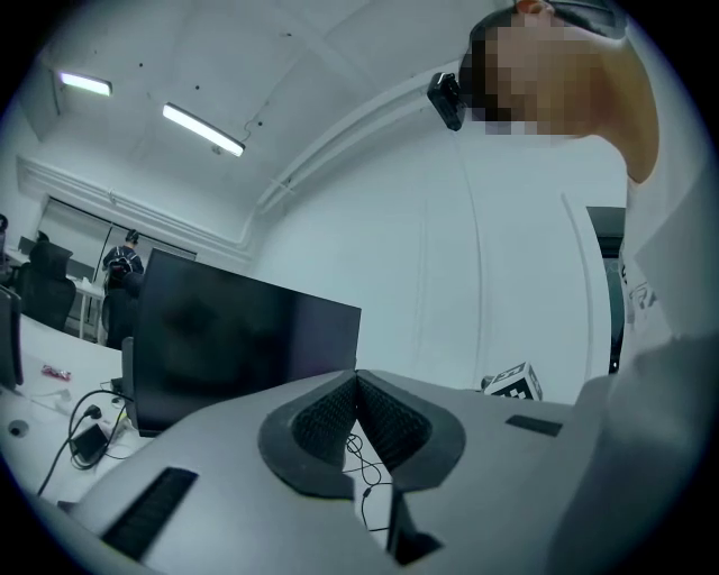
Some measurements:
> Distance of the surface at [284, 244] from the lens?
Looks like 231 cm.
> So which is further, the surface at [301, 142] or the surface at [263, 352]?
The surface at [301, 142].
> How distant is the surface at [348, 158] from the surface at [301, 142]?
I'd say 79 cm.
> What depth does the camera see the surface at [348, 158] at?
I'd say 186 cm.
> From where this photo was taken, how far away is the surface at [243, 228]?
Estimated at 270 cm.
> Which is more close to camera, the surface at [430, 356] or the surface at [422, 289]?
Looks like the surface at [430, 356].
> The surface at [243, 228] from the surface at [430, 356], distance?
Just about 348 cm.
